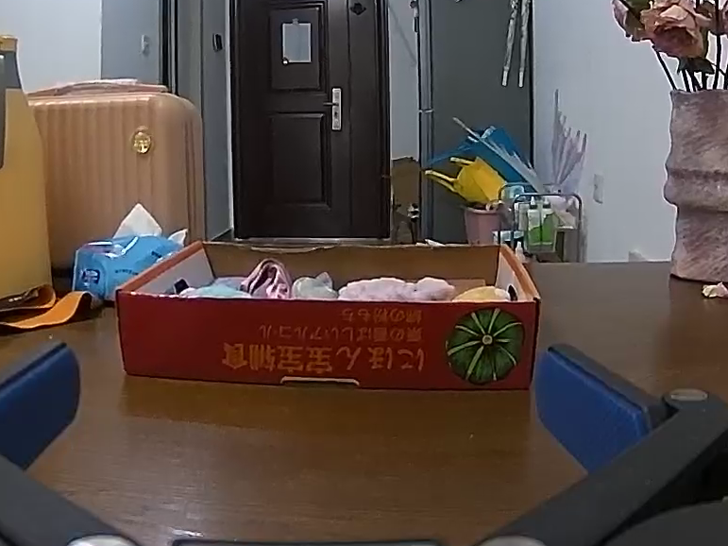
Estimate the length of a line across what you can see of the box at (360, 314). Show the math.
Real span ≈ 32.4 cm
Edge pixels: (117, 308), (539, 320)
Apparent span = √((539 − 117)² + (320 − 308)²) = 422 px
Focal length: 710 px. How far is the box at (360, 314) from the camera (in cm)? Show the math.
Depth = focal length × real span ÷ apparent span = 710 × 32.4 ÷ 422 = 54.5 cm
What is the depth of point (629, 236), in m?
1.783
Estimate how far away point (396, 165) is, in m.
4.932
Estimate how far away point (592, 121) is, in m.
2.196
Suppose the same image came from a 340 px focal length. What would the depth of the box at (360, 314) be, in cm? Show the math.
Depth = focal length × real span ÷ apparent span = 340 × 32.4 ÷ 422 = 26.1 cm
